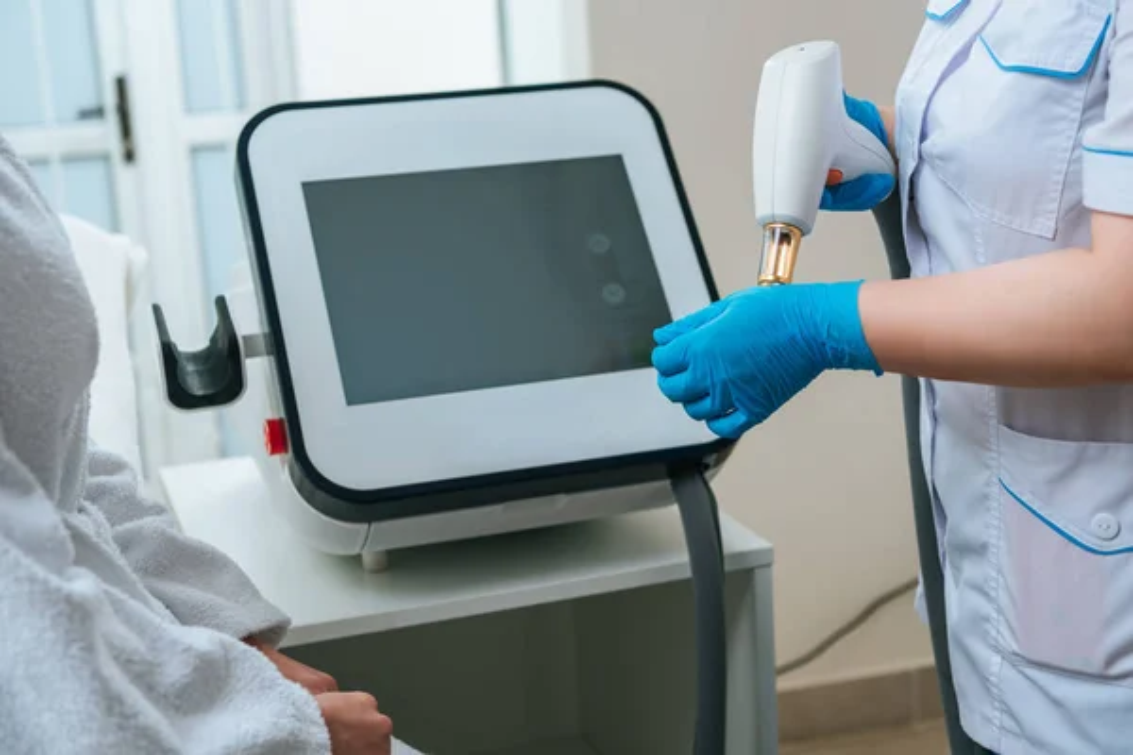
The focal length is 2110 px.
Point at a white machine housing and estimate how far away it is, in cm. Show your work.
Position in the image: (454, 429)
Opposite edges: (420, 97), (480, 535)
Span in pixels = √((480 - 420)² + (535 - 97)²) = 442 px
Physical span ≈ 34.8 cm
Depth = focal length · physical span / span in pixels = 2110 · 34.8 / 442 = 166.1 cm
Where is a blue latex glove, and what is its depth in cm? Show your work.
Position in the image: (760, 352)
Opposite edges: (659, 385), (860, 316)
Span in pixels = √((860 - 659)² + (385 - 316)²) = 213 px
Physical span ≈ 15.6 cm
Depth = focal length · physical span / span in pixels = 2110 · 15.6 / 213 = 154.5 cm
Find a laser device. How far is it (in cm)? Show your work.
Position in the image: (803, 150)
Opposite edges: (780, 284), (822, 42)
Span in pixels = √((822 - 780)² + (284 - 42)²) = 246 px
Physical span ≈ 18.7 cm
Depth = focal length · physical span / span in pixels = 2110 · 18.7 / 246 = 160.4 cm
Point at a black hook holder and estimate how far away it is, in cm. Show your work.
Position in the image: (202, 365)
Opposite edges: (201, 408), (218, 297)
Span in pixels = √((218 - 201)² + (408 - 297)²) = 112 px
Physical span ≈ 8.8 cm
Depth = focal length · physical span / span in pixels = 2110 · 8.8 / 112 = 165.8 cm
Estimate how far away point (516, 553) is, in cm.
172.1
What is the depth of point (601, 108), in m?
1.762
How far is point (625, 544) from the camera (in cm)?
172.8
